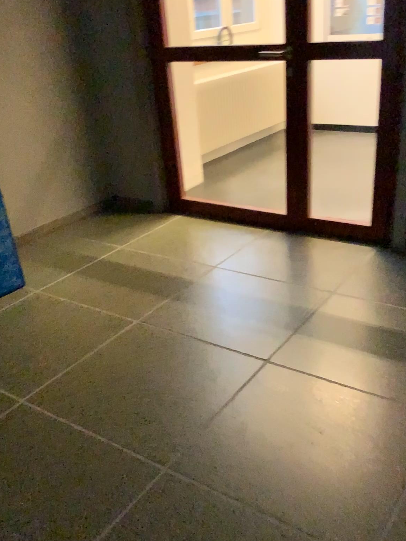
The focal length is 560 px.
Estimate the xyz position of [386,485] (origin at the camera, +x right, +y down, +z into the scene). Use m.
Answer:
(0.56, 0.65, 1.66)

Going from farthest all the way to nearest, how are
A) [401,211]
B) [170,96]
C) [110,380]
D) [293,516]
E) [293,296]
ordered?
[170,96], [401,211], [293,296], [110,380], [293,516]

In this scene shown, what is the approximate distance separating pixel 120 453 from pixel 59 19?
117 inches

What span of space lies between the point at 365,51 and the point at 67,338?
7.22ft

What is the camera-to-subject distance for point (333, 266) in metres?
3.05

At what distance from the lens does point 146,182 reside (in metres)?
4.15

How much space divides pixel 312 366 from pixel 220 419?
18.5 inches

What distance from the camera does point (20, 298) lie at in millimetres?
3040

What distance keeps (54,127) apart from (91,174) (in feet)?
1.57

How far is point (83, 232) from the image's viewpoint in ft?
12.8

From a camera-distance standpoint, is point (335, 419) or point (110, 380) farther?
point (110, 380)

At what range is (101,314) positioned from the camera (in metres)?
2.79

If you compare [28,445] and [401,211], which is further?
[401,211]

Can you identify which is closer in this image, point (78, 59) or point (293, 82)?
point (293, 82)

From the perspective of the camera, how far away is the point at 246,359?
2.34 meters

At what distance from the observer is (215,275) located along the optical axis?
3.10 m

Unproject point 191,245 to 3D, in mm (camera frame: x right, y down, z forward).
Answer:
(-73, -154, 3522)

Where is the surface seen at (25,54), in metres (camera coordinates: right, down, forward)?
(-1.10, -1.34, 3.54)

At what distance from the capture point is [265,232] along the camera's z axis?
3.63 meters

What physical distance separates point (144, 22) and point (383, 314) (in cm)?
241

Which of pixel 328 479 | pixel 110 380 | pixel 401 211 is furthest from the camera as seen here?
pixel 401 211

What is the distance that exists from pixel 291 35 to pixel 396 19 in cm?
63

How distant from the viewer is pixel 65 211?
13.2 feet
